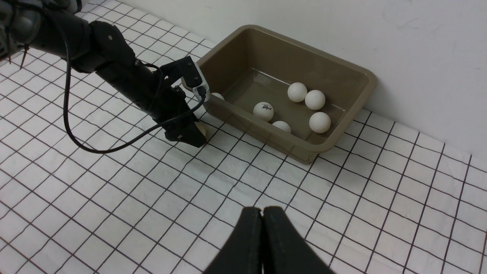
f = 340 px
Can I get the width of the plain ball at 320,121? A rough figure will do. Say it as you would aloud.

four centimetres

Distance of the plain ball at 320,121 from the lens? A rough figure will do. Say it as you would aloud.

sixty-four centimetres

